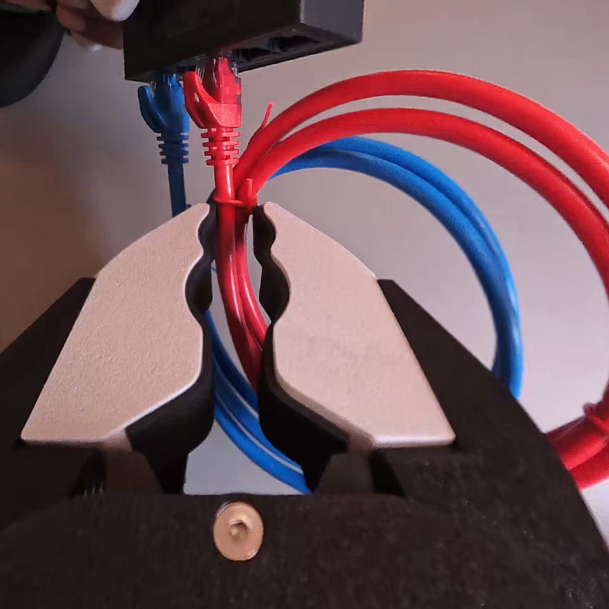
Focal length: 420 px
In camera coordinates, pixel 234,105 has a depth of 115 millimeters.
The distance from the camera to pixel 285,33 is 85 millimeters.
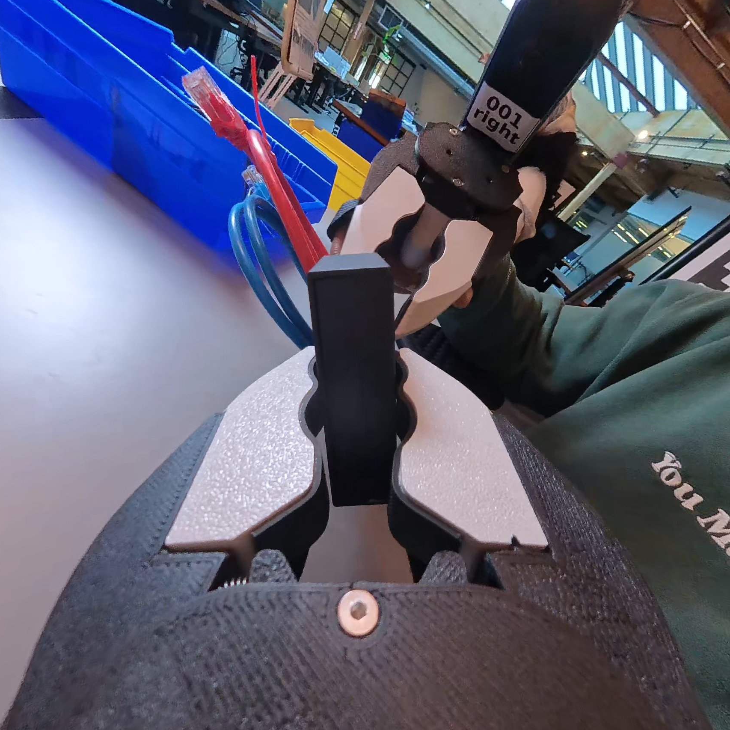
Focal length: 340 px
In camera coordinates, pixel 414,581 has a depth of 221 millimeters.
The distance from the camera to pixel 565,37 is 158 millimeters.
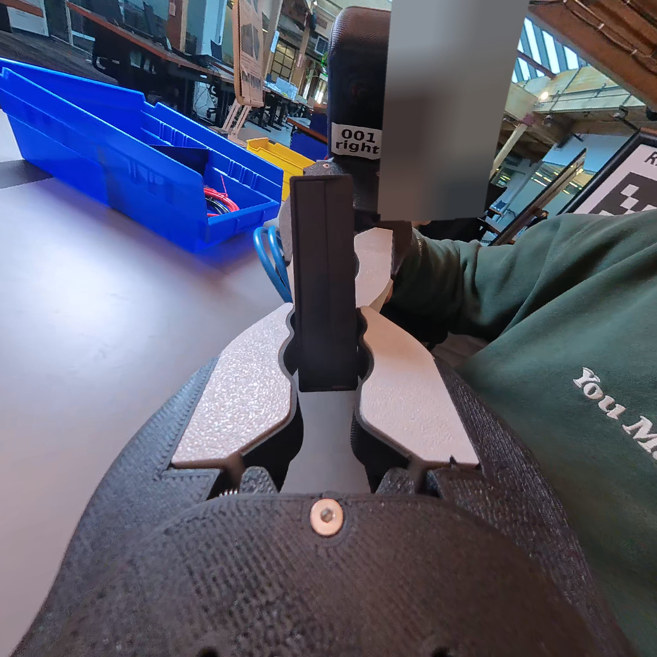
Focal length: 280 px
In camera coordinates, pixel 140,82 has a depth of 2668 millimeters.
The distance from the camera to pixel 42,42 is 3802 millimeters.
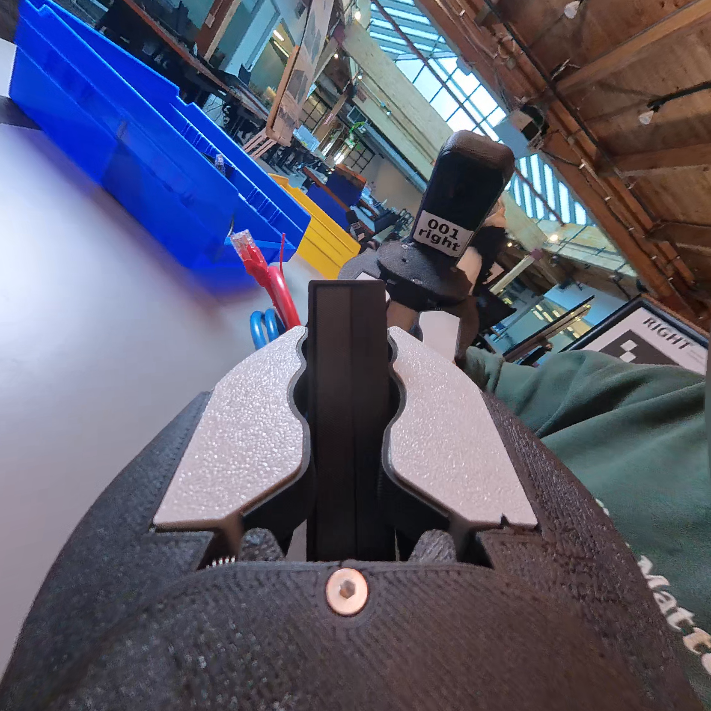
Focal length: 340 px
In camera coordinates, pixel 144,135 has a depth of 329 millimeters.
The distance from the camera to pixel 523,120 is 3999 millimeters.
